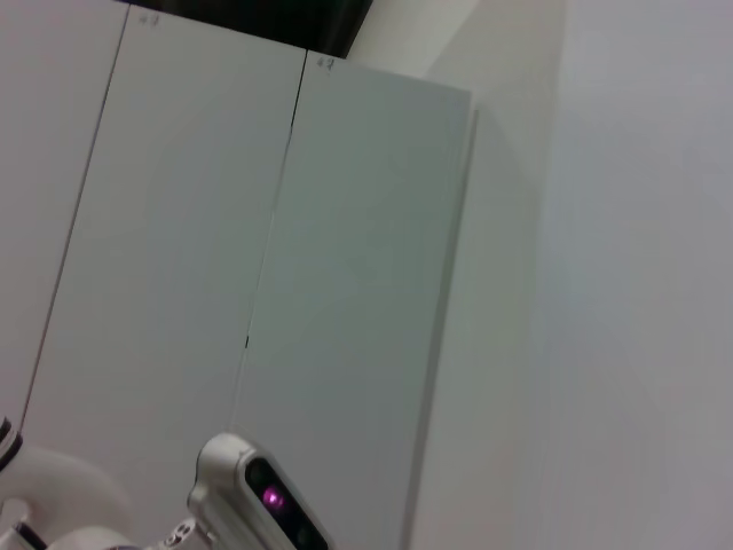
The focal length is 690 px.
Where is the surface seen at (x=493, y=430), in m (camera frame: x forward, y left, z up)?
(1.002, -0.171, -0.221)

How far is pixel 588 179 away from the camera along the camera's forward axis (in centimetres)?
86.3

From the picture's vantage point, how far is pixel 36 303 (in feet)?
3.993

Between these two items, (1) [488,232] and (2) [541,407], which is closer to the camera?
(2) [541,407]

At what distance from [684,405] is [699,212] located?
0.180 m

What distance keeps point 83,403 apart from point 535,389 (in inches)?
30.82

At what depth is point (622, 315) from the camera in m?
0.743

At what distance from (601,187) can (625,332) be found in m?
0.193

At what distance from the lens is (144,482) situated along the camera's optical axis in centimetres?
121.7

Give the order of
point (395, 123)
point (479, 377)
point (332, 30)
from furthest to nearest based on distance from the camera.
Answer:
point (332, 30), point (395, 123), point (479, 377)

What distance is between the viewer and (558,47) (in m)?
1.017

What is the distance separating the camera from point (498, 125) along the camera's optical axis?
1201 mm

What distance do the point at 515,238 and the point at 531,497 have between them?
1.242 feet

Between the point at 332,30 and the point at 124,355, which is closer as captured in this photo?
the point at 124,355

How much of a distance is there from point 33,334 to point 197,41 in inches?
23.77

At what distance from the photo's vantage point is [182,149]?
4.202 ft

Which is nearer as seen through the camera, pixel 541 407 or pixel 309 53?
pixel 541 407

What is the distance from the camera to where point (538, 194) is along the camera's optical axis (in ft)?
3.261

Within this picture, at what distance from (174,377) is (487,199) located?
0.634 metres

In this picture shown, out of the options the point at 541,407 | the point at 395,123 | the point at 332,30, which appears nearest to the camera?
the point at 541,407

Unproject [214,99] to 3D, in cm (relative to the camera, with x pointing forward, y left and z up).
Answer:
(129.9, 29.7, 33.2)

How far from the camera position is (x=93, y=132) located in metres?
1.260

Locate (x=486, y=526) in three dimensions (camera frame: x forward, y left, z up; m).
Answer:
(0.967, -0.155, -0.345)
